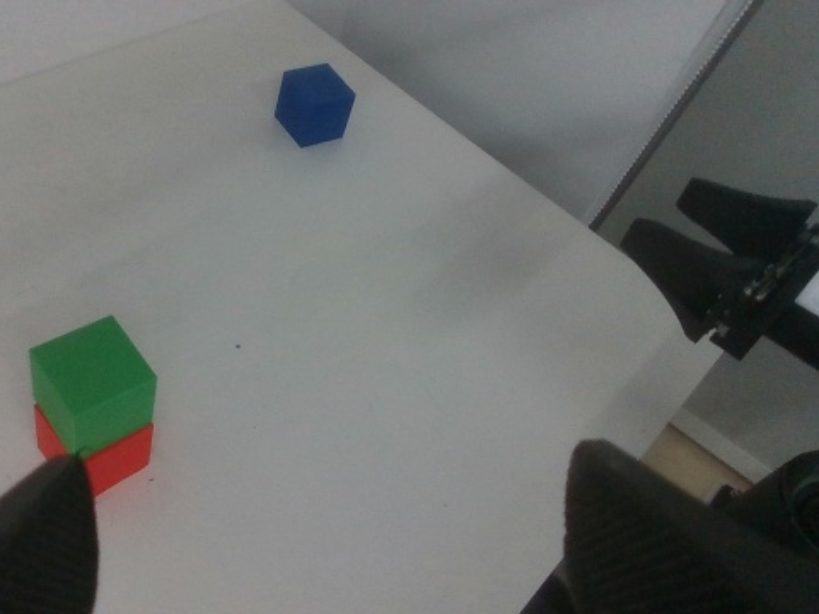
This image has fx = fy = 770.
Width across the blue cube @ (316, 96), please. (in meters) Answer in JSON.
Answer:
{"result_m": 0.079}
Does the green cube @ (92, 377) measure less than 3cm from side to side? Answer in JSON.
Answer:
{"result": false}
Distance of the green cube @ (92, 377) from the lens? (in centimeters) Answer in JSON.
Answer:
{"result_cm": 41.1}
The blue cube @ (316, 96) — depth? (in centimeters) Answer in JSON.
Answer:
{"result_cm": 69.9}
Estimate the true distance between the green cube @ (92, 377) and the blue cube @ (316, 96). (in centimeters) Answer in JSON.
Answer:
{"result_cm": 38.8}
